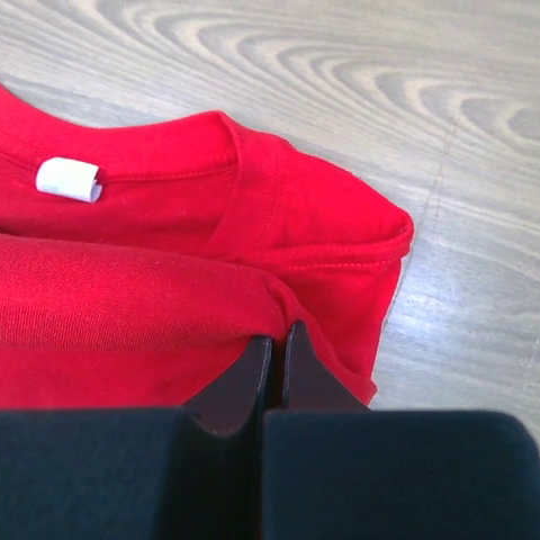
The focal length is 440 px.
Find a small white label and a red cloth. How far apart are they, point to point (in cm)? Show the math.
Small white label: at (64, 177), depth ≈ 19.4 cm
Red cloth: at (222, 236), depth ≈ 19.5 cm
Gap in the image plane ≈ 7.5 cm
Depth gap = 19.5 - 19.4 = 0.1 cm
Distance = √(gap in the image plane² + depth gap²) = √(7.5² + 0.1²) = 7.5 cm
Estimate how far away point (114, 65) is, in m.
0.21
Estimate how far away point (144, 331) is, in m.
0.14
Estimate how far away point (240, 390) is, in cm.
8.8
